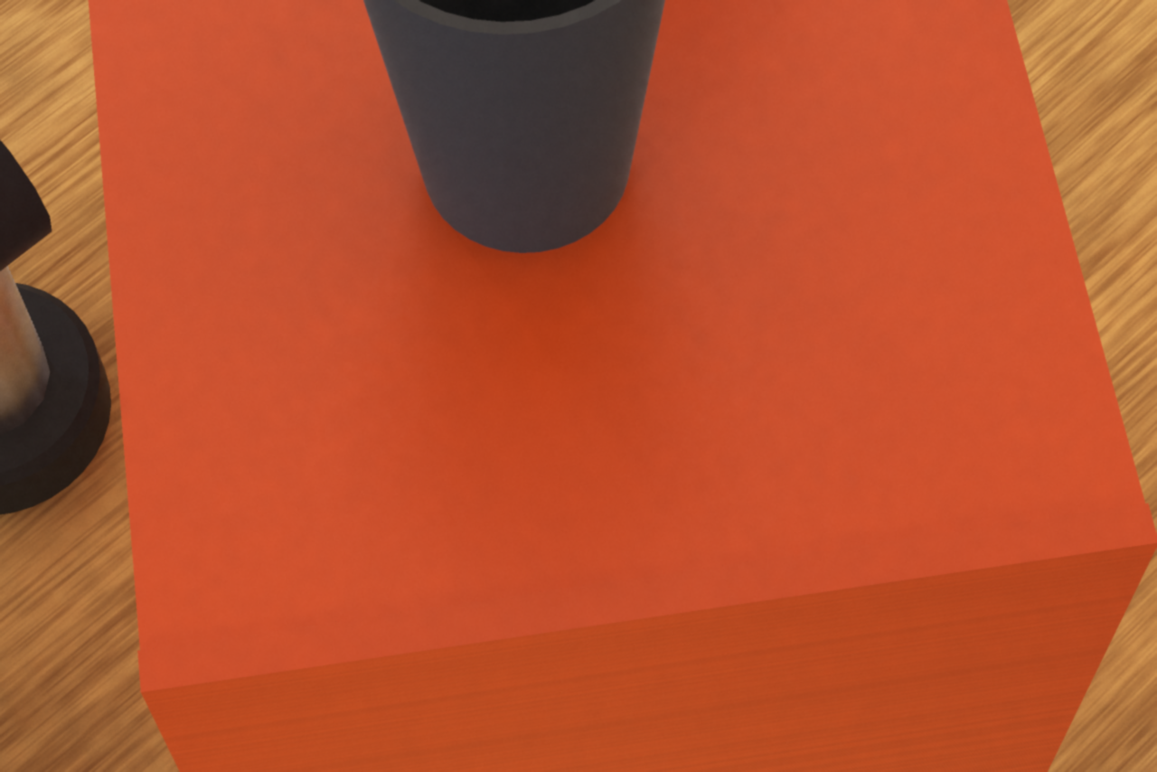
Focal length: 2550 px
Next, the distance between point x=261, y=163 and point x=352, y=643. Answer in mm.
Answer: 128 millimeters
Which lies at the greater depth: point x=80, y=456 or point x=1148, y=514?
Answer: Point x=80, y=456
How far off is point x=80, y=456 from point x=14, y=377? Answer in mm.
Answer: 57 millimeters
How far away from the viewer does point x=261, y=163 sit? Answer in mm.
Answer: 626 millimeters
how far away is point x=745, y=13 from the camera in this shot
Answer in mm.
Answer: 644 millimeters
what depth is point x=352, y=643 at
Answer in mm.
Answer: 569 millimeters
